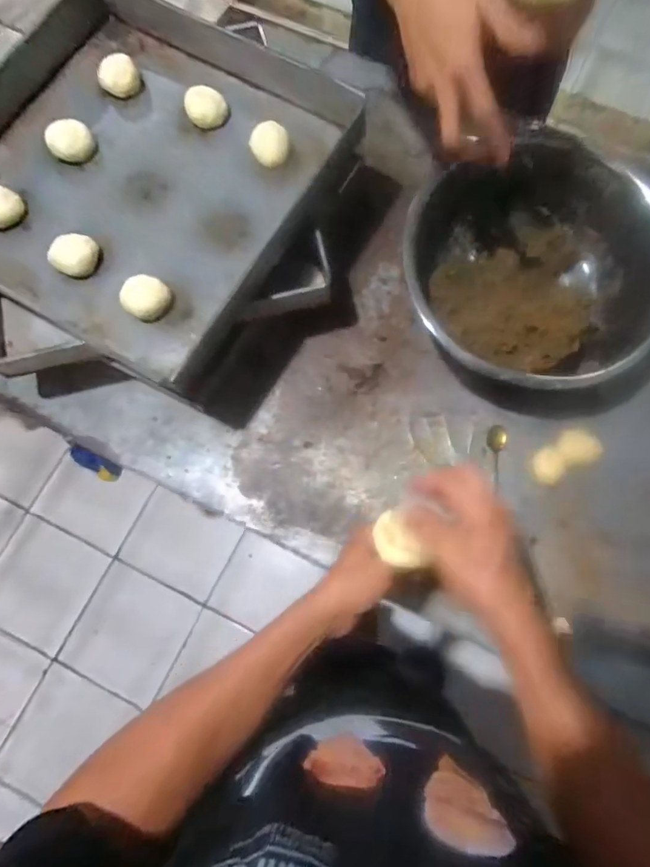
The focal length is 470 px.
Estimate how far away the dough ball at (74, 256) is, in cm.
60.8
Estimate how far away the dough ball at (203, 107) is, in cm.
66.7
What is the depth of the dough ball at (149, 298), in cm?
59.8
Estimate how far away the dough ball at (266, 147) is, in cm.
65.2
